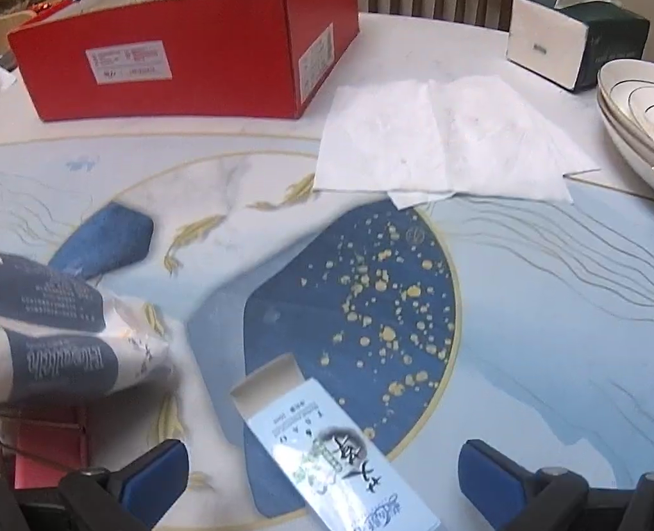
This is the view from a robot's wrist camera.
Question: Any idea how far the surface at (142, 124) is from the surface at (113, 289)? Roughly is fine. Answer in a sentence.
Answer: That's roughly 19cm.

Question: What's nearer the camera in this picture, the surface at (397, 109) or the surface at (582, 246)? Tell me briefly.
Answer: The surface at (582, 246), by the look of it.

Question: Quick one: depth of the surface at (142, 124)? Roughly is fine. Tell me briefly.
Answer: 37cm.

